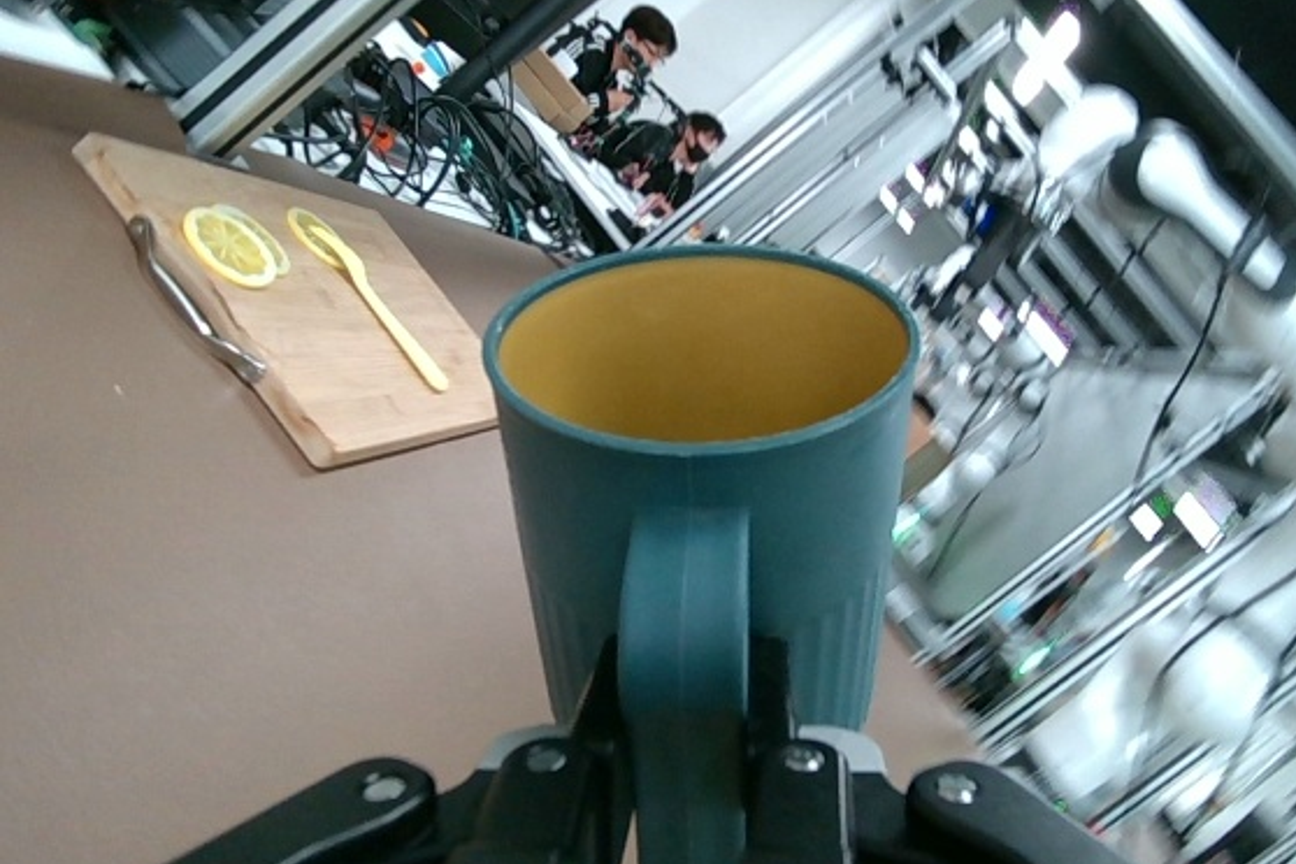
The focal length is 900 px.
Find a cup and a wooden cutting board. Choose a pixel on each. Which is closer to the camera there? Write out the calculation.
Cup: at (704, 398), depth ≈ 19.5 cm
Wooden cutting board: at (342, 391), depth ≈ 55.7 cm
Depths: 19.5 < 55.7
Answer: cup
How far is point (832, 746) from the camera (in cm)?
12.6
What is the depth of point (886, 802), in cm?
11.6
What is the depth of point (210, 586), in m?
0.384
